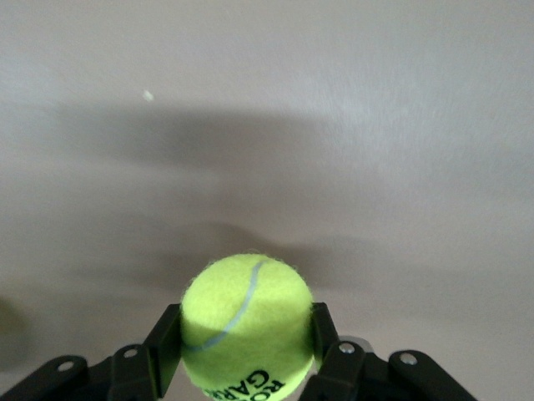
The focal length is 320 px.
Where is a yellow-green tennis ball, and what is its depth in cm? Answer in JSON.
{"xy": [247, 348], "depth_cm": 12.4}
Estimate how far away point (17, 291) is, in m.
0.235
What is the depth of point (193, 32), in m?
0.191
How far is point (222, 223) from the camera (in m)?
0.215
